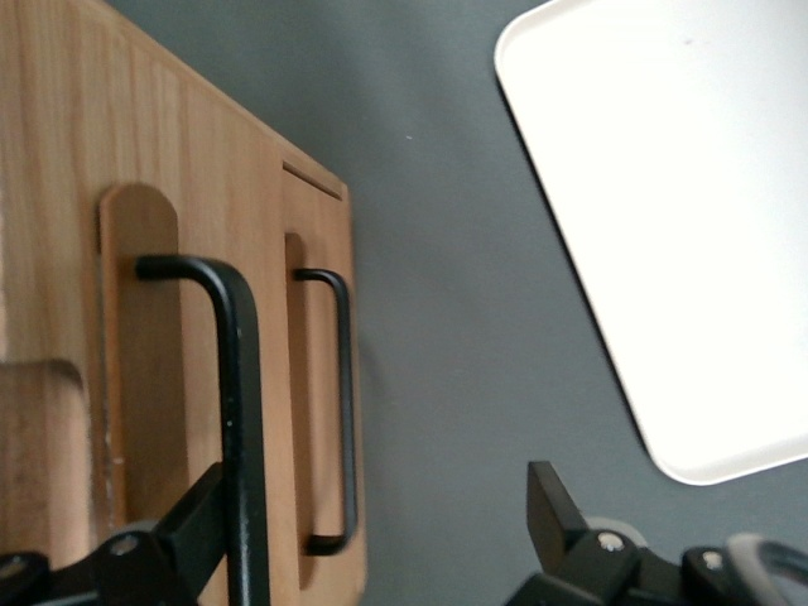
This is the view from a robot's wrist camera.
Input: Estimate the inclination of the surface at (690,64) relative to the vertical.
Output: Roughly 90 degrees.
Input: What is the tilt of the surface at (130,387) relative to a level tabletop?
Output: Roughly 87 degrees.
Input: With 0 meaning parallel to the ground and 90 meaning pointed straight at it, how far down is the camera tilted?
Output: Roughly 78 degrees.
